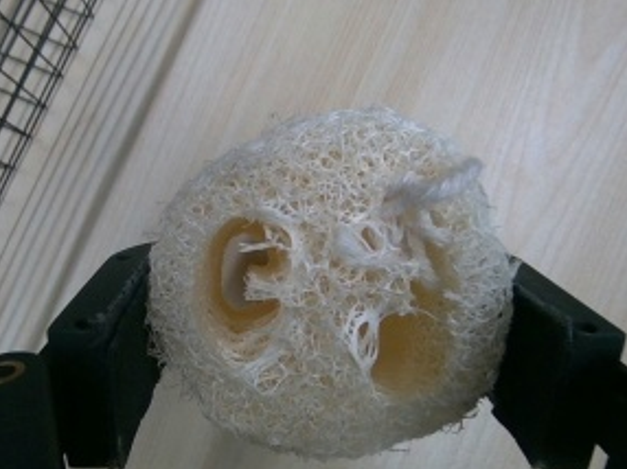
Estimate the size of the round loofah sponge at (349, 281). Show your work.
Physical span ≈ 5.0 cm
Edge pixels: (157, 342), (494, 236)
Apparent span = √((494 − 157)² + (342 − 236)²) = 353 px
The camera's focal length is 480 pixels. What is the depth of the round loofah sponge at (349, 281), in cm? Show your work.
Depth = focal length × physical span / apparent span = 480 × 5.0 / 353 = 6.8 cm
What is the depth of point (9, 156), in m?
0.182
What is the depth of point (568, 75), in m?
0.184
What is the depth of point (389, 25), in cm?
18.6
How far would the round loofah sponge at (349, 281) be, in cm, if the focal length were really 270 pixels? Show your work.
Depth = focal length × physical span / apparent span = 270 × 5.0 / 353 = 3.8 cm
